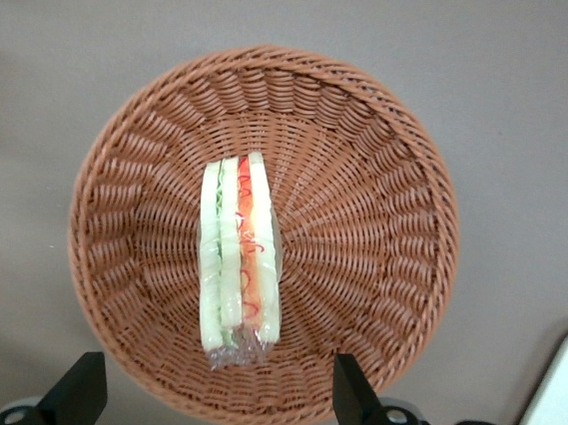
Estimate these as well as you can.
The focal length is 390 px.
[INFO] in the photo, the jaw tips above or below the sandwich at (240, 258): below
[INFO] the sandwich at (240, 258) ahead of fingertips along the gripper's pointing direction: 82 millimetres
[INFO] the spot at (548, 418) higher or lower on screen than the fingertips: lower
